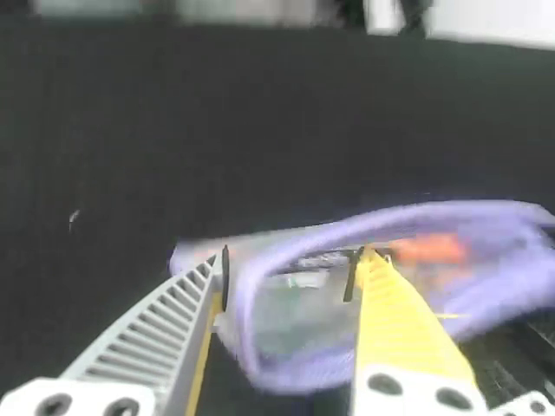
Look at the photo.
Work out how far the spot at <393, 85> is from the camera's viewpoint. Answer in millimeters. It's about 394 mm away.
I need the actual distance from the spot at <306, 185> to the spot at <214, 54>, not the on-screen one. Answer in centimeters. Roughly 15.8 cm.
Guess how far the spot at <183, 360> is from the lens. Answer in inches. About 3.4 in from the camera.
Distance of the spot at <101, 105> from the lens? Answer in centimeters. 35.1 cm, roughly.
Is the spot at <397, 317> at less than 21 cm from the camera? yep
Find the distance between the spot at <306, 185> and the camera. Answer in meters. Looks like 0.347 m.
